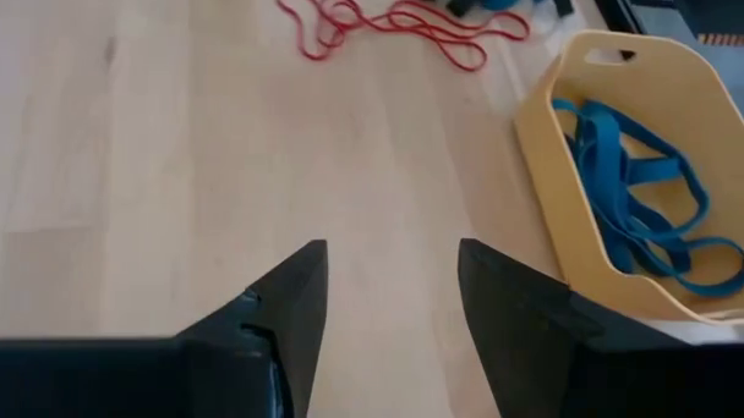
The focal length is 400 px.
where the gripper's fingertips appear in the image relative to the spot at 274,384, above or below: above
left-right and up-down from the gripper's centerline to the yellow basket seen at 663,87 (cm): 24.6 to the right, then 2.6 up
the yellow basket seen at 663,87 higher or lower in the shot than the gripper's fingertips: higher
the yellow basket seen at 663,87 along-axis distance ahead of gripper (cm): 23.9
